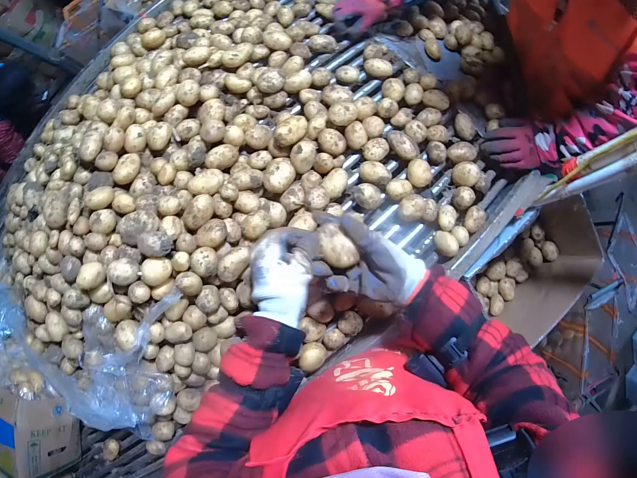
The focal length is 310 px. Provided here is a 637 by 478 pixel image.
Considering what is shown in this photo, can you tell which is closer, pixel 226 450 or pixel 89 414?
pixel 226 450

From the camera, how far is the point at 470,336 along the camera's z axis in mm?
356

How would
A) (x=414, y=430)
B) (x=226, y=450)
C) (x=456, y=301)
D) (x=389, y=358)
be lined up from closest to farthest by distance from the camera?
(x=414, y=430) → (x=226, y=450) → (x=456, y=301) → (x=389, y=358)

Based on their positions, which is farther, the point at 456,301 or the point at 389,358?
the point at 389,358

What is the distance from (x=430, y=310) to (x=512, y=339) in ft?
0.407

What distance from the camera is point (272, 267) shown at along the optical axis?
0.380m

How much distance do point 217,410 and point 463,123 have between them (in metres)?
0.662

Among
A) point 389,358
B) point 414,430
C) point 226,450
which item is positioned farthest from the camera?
point 389,358

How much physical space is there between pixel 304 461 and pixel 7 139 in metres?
1.502

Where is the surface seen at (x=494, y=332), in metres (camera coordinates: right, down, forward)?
(0.235, 0.110, 0.344)

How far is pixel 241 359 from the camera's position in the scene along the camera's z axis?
1.141ft

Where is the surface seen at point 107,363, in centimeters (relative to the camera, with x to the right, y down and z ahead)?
(-38.9, 23.2, 44.8)

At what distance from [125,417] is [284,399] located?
347 millimetres

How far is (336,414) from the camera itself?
24.9 cm

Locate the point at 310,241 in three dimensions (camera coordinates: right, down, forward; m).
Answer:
(-0.010, 0.003, 0.409)

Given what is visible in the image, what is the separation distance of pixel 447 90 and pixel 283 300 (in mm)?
549

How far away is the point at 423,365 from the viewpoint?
0.391 m

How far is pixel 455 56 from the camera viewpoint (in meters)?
0.615

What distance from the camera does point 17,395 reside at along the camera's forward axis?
385 mm

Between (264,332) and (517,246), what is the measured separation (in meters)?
0.789

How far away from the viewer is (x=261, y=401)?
1.169 ft

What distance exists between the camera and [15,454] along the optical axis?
1.004ft
